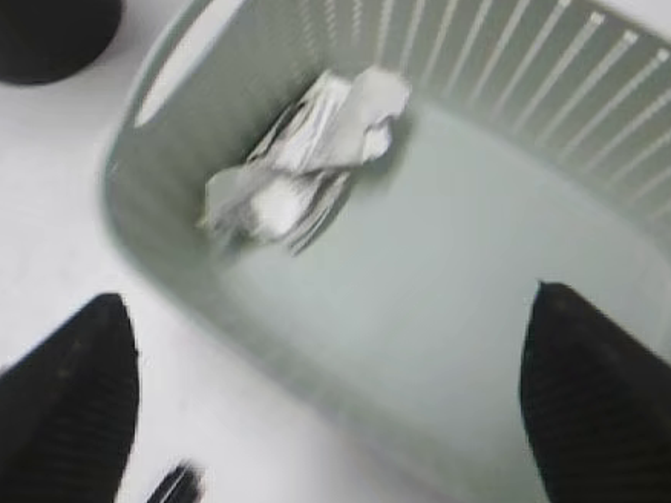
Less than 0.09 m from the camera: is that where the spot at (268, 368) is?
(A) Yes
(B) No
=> B
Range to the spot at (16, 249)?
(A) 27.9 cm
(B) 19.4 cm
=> A
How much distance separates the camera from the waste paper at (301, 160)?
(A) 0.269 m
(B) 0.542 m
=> A
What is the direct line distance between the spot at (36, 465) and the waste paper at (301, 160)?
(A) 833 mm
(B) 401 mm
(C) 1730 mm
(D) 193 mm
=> D
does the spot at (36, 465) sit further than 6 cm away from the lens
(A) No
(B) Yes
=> B
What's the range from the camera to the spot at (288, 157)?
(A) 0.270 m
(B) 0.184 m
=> A
